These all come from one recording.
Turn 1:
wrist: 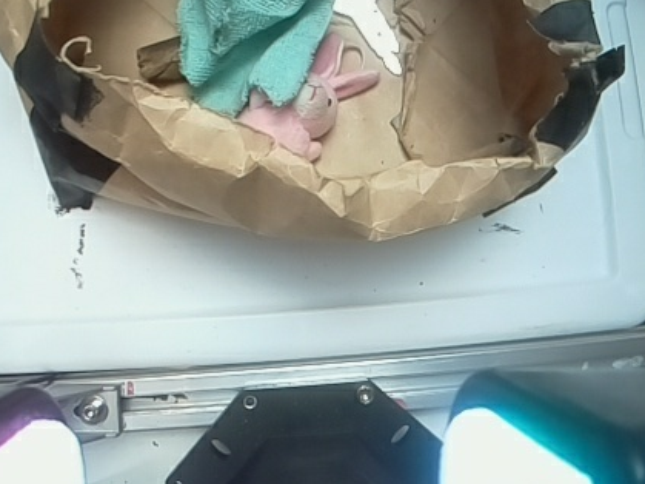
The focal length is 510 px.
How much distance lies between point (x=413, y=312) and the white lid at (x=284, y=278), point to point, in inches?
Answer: 2.9
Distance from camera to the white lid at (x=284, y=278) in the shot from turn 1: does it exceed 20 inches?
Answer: Nope
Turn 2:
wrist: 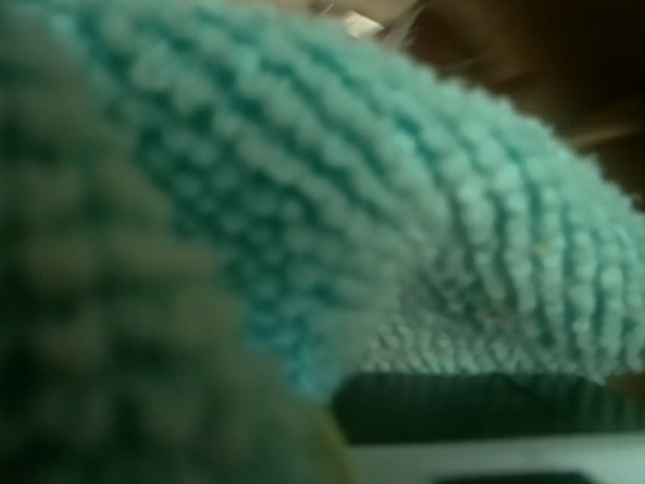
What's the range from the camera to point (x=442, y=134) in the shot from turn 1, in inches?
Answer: 11.7
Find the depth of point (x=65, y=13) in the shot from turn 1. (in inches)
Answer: 10.9
